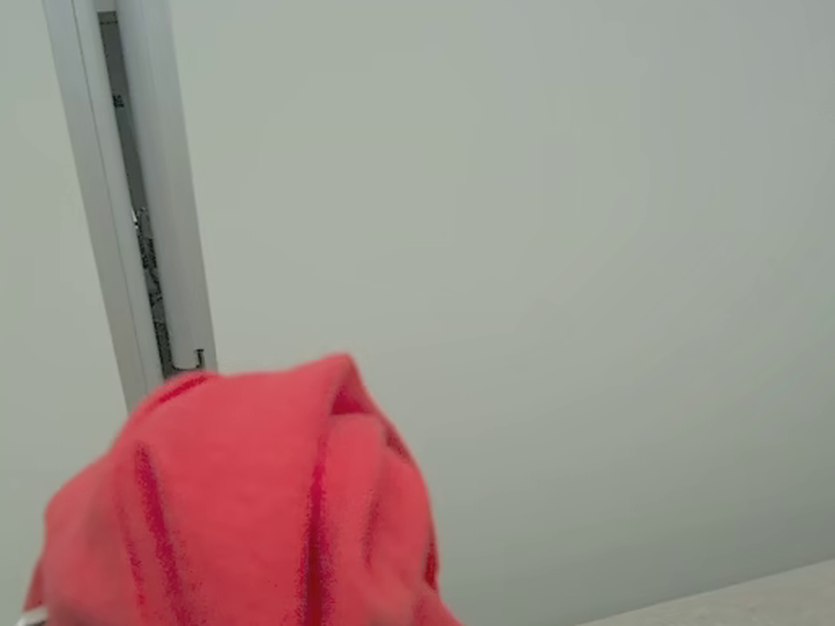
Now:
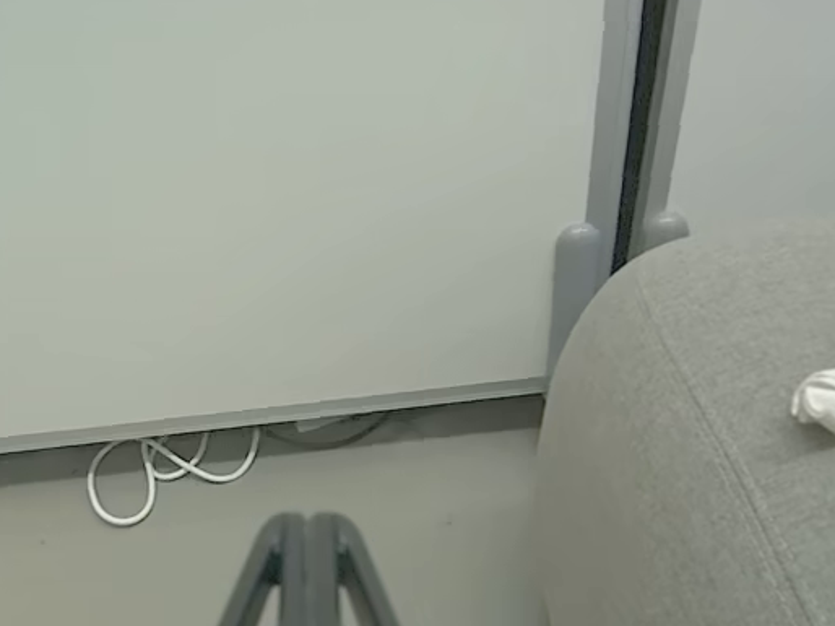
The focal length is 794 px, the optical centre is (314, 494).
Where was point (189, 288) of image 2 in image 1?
out of view
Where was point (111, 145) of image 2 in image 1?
out of view
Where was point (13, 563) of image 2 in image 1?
out of view
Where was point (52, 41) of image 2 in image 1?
out of view
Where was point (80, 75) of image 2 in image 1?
out of view
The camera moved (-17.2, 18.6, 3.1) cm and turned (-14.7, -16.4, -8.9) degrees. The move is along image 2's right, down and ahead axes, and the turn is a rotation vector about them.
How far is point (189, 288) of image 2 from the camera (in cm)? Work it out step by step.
Same point in image 1: out of view, so can't triangulate
Depth: about 75.5 cm
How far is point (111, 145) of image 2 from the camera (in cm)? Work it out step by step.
Same point in image 1: out of view, so can't triangulate
Depth: about 66.8 cm
